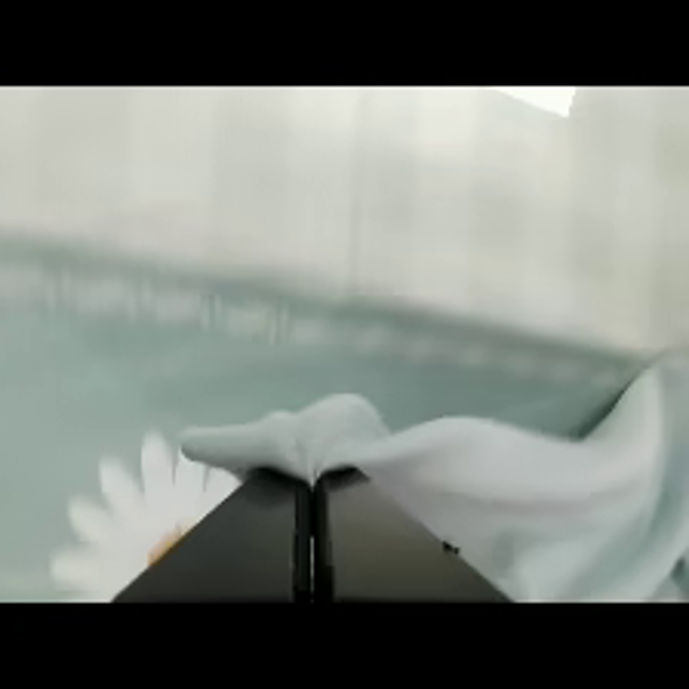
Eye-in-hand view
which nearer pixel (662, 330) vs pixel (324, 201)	pixel (324, 201)
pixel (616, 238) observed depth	48.2 cm
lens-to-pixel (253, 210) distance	36.1 cm
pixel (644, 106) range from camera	50.1 cm
